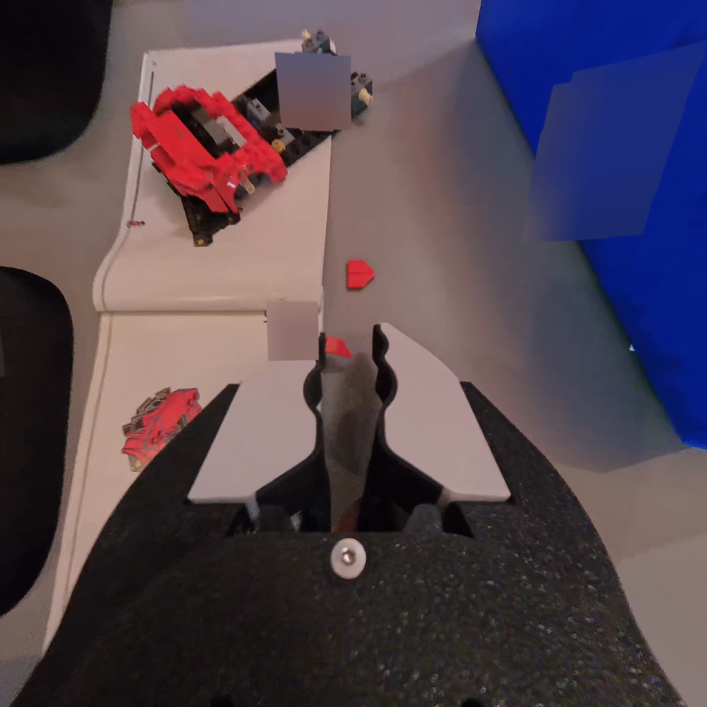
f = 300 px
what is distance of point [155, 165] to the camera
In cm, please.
Approximately 16.4 centimetres.
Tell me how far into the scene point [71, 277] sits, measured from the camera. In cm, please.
Approximately 17.8 centimetres.
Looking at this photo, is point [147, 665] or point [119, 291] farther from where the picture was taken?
Point [119, 291].
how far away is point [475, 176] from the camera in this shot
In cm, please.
Approximately 17.5 centimetres.
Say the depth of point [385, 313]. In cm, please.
Approximately 16.3 centimetres.
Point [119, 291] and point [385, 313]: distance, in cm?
Approximately 14.7 centimetres.
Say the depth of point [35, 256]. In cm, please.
Approximately 18.2 centimetres.
